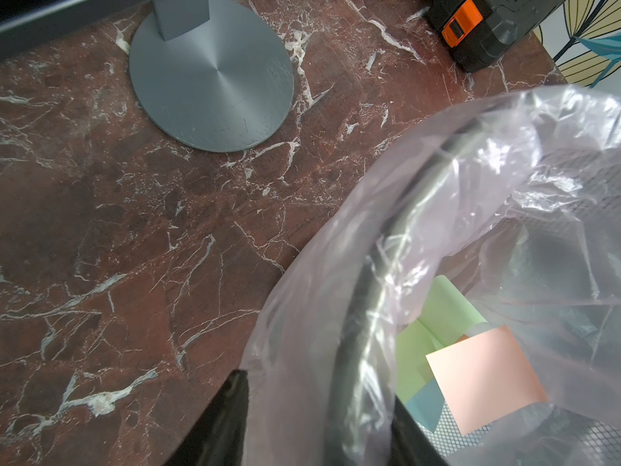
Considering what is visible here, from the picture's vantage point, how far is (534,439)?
0.621 feet

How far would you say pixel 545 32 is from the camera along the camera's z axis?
565 mm

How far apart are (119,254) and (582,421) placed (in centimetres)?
41.9

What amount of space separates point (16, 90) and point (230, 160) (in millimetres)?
234

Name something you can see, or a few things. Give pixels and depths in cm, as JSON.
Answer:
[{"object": "pink paper square", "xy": [484, 375], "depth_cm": 20.8}]

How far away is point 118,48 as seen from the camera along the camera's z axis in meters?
0.31

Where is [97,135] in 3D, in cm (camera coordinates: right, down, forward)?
(-24.6, -10.5, 29.2)

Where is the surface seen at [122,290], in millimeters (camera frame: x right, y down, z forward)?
(-207, 59, 281)

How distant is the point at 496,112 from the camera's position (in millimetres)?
86

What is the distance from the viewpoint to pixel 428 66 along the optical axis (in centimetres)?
44.0

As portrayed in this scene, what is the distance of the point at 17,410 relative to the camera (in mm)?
244

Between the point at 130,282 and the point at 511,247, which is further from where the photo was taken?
the point at 130,282

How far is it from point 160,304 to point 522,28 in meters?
0.62

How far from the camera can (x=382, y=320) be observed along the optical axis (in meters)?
0.07

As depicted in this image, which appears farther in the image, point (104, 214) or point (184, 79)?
point (184, 79)

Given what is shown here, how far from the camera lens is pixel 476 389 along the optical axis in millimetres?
205

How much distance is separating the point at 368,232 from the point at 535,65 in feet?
2.23

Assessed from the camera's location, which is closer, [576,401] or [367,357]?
[367,357]
